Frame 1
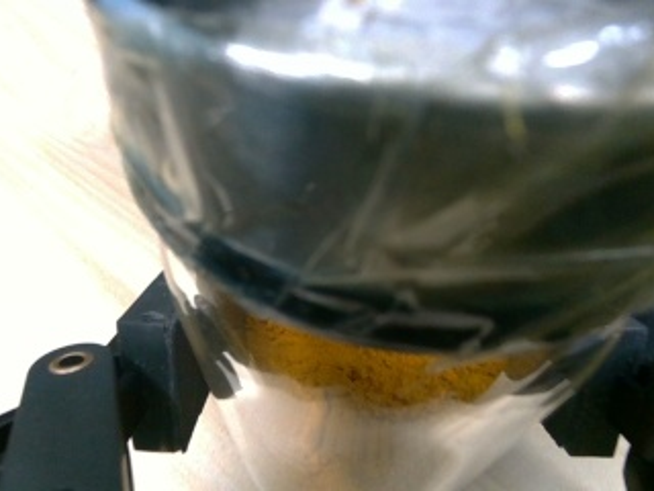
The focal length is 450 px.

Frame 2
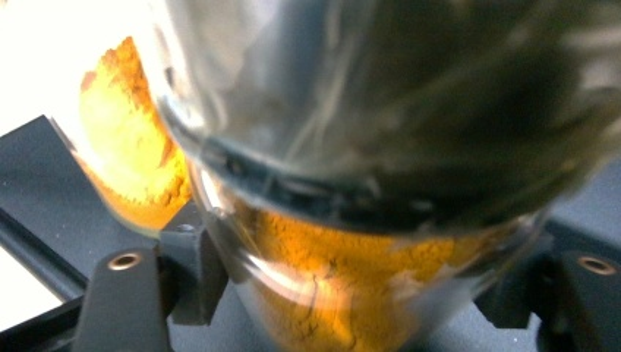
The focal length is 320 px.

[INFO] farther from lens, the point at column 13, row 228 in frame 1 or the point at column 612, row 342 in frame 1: The point at column 13, row 228 in frame 1
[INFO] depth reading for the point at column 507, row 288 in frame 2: 0.07 metres
